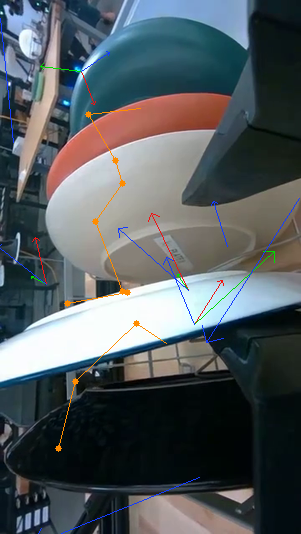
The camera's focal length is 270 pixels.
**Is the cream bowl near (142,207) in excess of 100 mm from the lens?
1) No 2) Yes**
2) Yes

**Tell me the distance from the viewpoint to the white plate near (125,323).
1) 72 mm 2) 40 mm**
1) 72 mm

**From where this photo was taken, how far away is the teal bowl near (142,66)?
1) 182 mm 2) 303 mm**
1) 182 mm

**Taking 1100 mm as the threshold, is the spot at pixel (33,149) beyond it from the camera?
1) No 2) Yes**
2) Yes

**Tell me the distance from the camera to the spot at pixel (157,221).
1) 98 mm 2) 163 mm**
2) 163 mm

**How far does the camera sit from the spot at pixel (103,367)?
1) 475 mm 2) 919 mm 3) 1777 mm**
1) 475 mm

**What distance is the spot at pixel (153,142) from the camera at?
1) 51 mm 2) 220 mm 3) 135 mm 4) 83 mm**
3) 135 mm

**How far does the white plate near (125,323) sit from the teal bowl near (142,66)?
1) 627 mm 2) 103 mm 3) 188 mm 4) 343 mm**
3) 188 mm

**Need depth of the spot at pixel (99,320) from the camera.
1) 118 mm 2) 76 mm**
2) 76 mm

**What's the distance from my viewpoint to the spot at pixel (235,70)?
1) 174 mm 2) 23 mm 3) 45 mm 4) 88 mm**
1) 174 mm

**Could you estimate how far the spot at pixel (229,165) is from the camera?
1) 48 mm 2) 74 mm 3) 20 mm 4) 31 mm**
2) 74 mm

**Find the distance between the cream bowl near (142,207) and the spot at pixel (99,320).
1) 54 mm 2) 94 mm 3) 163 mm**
2) 94 mm

